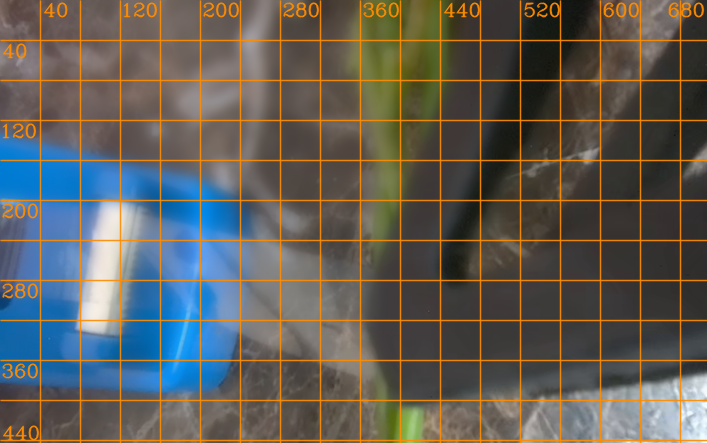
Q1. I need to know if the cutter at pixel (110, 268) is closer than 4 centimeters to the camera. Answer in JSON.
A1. {"result": false}

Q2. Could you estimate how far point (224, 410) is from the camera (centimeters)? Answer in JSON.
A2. {"result_cm": 13.5}

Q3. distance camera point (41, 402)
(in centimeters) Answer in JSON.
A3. {"result_cm": 14.4}

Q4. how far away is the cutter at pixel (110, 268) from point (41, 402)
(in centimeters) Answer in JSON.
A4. {"result_cm": 7.0}

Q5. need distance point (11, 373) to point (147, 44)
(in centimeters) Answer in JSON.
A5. {"result_cm": 9.7}

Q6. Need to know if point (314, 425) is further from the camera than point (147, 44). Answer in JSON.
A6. {"result": false}

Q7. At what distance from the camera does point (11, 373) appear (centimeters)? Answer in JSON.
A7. {"result_cm": 11.2}

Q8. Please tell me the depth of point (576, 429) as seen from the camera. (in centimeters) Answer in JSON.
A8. {"result_cm": 11.9}

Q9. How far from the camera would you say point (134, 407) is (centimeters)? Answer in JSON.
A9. {"result_cm": 13.9}

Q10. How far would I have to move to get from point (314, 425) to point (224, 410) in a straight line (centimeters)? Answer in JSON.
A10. {"result_cm": 2.6}

